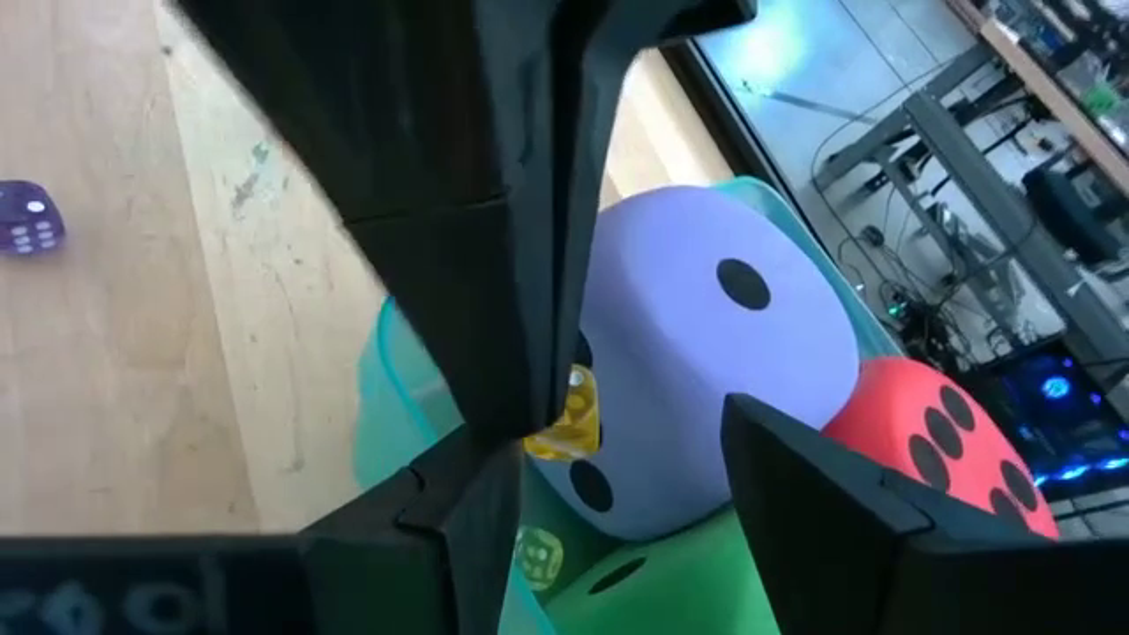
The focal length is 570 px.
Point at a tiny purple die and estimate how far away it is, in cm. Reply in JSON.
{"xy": [32, 230], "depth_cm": 14.8}
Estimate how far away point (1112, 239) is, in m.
2.031
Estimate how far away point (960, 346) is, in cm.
225.6
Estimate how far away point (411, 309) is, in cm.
8.4
